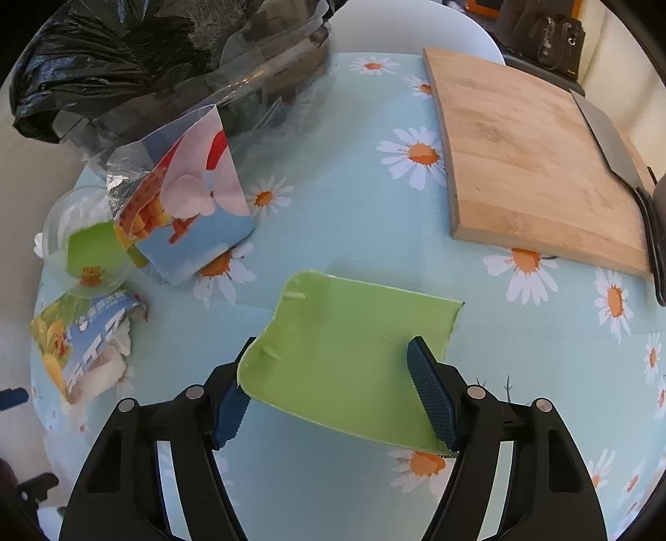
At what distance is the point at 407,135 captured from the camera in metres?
0.168

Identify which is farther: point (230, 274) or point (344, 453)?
point (230, 274)

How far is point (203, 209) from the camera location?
0.124 m

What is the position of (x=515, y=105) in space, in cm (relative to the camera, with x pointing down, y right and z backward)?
(-15.5, 16.6, -14.7)

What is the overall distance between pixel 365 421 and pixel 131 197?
5.37 inches

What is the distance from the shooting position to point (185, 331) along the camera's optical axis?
0.147m

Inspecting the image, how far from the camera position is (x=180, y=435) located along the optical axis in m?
0.051

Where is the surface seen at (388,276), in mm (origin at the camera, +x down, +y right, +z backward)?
(-1, 31, -139)

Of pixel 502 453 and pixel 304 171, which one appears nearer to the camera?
pixel 502 453

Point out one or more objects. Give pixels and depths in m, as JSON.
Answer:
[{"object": "daisy-print worktop", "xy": [354, 233], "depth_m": 0.149}, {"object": "torn green cardboard sheet", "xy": [349, 345], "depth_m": 0.104}]

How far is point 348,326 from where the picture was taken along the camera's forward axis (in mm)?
107

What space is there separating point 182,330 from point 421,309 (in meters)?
0.146

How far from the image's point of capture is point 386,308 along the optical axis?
110 mm

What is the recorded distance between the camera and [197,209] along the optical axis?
0.397 feet

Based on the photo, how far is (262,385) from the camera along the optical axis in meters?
0.097

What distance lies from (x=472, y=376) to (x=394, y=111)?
20.4cm

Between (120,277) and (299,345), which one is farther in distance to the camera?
(120,277)

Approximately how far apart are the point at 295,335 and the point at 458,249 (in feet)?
0.338
